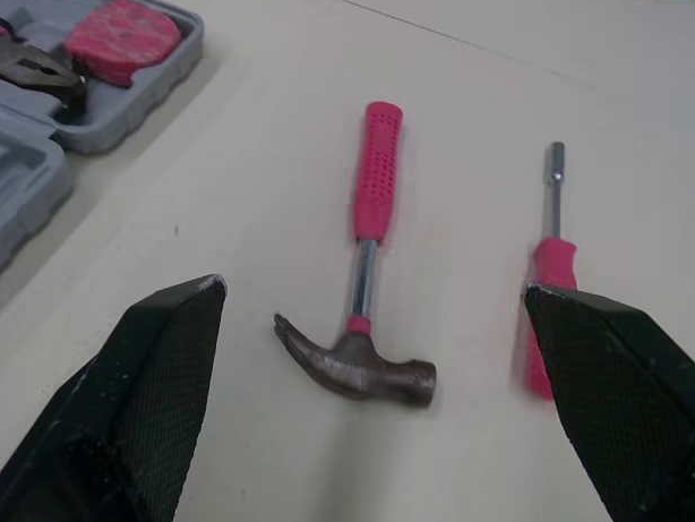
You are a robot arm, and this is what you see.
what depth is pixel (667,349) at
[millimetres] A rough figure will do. 67 mm
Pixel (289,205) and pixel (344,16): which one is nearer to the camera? Pixel (289,205)
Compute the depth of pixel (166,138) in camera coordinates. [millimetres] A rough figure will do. 237 mm
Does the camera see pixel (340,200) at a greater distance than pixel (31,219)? Yes
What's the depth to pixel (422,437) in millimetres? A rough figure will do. 184 mm
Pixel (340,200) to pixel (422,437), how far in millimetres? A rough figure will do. 123 mm
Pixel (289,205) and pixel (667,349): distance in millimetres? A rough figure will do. 187 mm
